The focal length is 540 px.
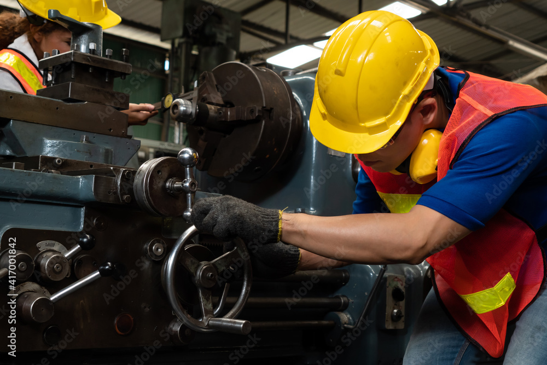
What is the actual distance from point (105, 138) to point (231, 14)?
169 inches

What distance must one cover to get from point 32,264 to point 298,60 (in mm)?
5969

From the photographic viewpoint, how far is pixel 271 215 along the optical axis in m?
1.03

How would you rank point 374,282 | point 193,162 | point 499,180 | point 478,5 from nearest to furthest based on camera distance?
point 499,180, point 193,162, point 374,282, point 478,5

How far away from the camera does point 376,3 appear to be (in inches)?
224

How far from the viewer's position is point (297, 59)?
6.65 m

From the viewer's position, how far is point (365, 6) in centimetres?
579

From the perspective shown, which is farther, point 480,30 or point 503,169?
point 480,30

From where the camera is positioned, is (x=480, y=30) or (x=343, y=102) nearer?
(x=343, y=102)

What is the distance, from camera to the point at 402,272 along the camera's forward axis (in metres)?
1.71

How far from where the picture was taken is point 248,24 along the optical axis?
6402 mm

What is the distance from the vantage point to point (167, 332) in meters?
1.21

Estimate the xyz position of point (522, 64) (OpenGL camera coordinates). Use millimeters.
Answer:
(3272, 1555, -7047)

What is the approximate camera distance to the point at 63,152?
1282mm

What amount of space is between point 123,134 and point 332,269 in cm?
75

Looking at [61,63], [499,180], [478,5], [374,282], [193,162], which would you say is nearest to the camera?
[499,180]

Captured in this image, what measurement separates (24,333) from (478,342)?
3.04 feet

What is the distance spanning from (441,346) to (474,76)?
0.61 meters

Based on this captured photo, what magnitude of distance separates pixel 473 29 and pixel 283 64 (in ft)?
7.51

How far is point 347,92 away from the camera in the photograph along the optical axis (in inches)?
43.0

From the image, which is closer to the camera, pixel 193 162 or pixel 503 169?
pixel 503 169

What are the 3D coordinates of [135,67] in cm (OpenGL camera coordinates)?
(-181, 151, -701)

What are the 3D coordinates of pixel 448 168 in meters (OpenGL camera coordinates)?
(0.33, 0.03, -1.02)
